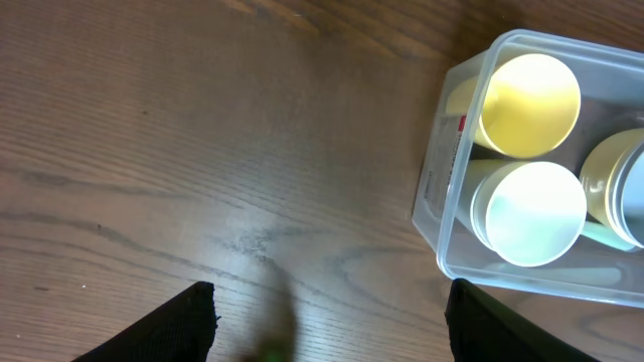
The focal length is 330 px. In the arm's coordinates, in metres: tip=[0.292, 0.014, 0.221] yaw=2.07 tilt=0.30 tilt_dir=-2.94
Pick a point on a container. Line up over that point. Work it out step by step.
Container: pixel (607, 66)
Where the gripper would land: (302, 175)
Offset right in the picture: about 0.225 m
Offset up in the picture: about 0.096 m
Picture right, in the arm's axes = (cos(yaw), sin(yaw)) = (cos(2.07), sin(2.07)) = (-0.479, 0.878)
Picture up, in the arm's axes = (-sin(yaw), cos(yaw)) = (-0.878, -0.479)
Move = offset right * picture right + offset up * picture up = 0.225 * (-0.479, 0.878) + 0.096 * (-0.878, -0.479) = (-0.192, 0.152) m
New position = tip + move = (0.292, 0.014) + (-0.192, 0.152) = (0.100, 0.166) m
Distance to move = sqrt((-0.192)^2 + 0.152^2) = 0.245 m
Already lined up (within 0.02 m)? 0.245 >= 0.02, so no
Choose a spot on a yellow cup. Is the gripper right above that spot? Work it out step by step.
Yellow cup: pixel (533, 97)
Where the gripper would land: (302, 175)
Offset right in the picture: about 0.192 m
Offset up in the picture: about 0.076 m
Picture right, in the arm's axes = (cos(yaw), sin(yaw)) = (cos(2.07), sin(2.07)) = (-0.479, 0.878)
Picture up, in the arm's axes = (-sin(yaw), cos(yaw)) = (-0.878, -0.479)
Move = offset right * picture right + offset up * picture up = 0.192 * (-0.479, 0.878) + 0.076 * (-0.878, -0.479) = (-0.159, 0.132) m
New position = tip + move = (0.292, 0.014) + (-0.159, 0.132) = (0.133, 0.146) m
Distance to move = sqrt((-0.159)^2 + 0.132^2) = 0.207 m
Lined up (within 0.02 m)? 0.207 >= 0.02, so no
